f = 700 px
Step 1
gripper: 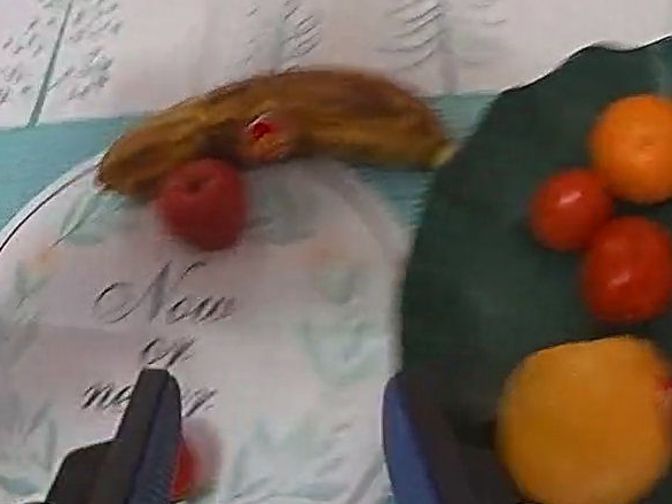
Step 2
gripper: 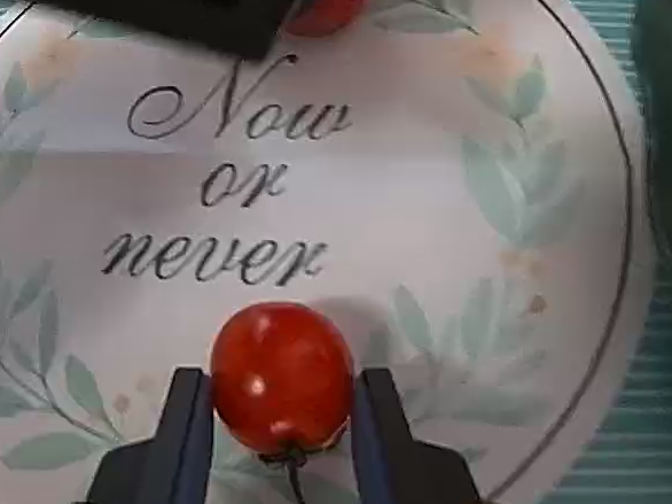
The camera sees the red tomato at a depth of 11.8 cm.
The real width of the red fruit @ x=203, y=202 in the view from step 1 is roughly 3.6 cm.
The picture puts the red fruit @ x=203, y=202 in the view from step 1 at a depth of 26.5 cm.
